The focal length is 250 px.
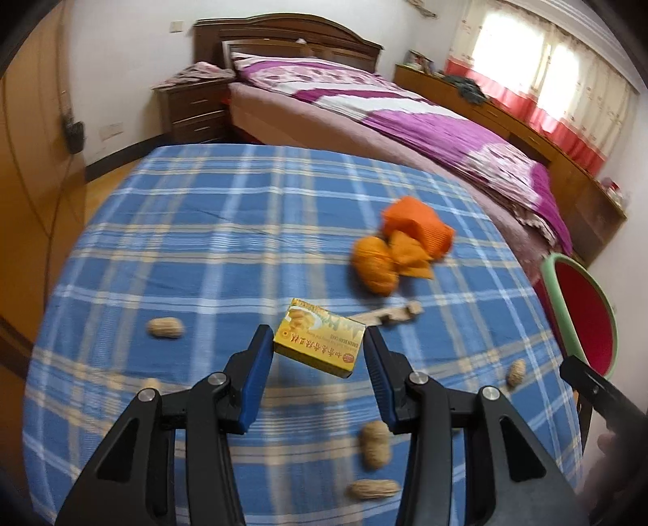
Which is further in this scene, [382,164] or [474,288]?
[382,164]

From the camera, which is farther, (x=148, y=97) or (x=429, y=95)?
(x=429, y=95)

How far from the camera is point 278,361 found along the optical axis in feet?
0.50

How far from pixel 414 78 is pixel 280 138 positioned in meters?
2.63

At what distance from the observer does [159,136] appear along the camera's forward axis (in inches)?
52.91

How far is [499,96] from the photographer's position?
1.94 m

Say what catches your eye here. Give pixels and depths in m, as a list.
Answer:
- yellow box (320, 342): 0.113 m
- bench (203, 227): 0.220 m

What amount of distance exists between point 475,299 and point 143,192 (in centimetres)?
40.0

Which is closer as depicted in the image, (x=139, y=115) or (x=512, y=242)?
(x=512, y=242)

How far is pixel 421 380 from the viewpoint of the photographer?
71 millimetres

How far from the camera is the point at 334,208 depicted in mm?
271

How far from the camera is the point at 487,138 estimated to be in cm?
116.6

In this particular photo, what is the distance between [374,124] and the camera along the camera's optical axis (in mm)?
831

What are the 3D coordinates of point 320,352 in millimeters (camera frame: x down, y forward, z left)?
(39, 110, 0)

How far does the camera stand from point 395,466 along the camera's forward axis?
0.12 meters

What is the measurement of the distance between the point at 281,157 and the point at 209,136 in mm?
1409

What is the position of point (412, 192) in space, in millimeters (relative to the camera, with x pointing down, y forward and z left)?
(-111, 338, -134)

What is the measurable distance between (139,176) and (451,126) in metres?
1.47
